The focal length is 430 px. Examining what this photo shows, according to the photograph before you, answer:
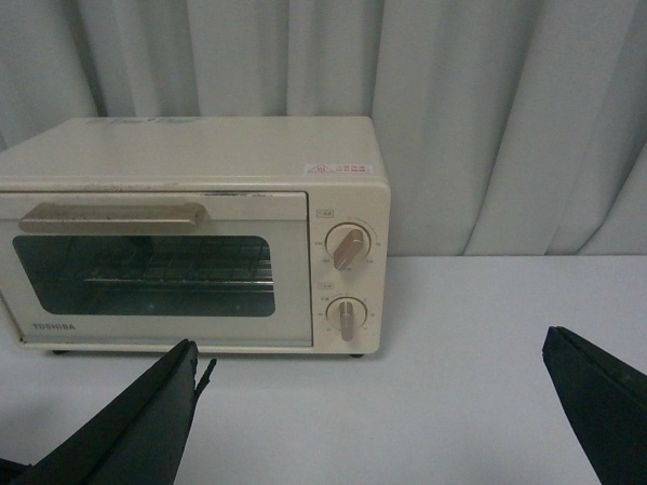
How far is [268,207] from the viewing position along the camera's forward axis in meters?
0.33

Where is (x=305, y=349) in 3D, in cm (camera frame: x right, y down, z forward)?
(-1.8, 10.3, 41.2)

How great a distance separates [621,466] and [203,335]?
1.241 feet

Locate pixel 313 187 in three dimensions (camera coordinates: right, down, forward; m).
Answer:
(-0.007, -0.041, 0.323)

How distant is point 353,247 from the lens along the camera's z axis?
339mm

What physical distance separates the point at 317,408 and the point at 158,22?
1.397 ft

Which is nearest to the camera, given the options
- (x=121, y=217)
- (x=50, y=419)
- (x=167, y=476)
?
(x=167, y=476)

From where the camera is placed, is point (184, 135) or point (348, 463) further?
point (184, 135)

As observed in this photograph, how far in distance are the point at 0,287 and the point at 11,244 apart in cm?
5.2

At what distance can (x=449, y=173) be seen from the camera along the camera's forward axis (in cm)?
54.0

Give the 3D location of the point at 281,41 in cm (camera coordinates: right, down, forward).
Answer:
(-4.5, -21.5, 45.9)

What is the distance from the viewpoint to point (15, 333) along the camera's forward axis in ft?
1.34

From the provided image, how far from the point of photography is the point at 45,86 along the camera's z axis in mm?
478

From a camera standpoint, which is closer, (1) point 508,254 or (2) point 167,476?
(2) point 167,476

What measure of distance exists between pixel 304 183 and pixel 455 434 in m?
0.26

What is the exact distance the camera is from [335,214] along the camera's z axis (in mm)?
332

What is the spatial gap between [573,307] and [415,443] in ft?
0.96

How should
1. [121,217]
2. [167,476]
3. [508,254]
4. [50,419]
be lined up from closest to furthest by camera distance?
[167,476], [121,217], [50,419], [508,254]

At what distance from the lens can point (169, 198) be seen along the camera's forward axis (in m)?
0.33

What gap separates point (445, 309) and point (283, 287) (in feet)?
0.78

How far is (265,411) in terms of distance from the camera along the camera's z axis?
0.40 m

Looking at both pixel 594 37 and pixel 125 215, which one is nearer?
pixel 125 215

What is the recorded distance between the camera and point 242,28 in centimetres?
44.0
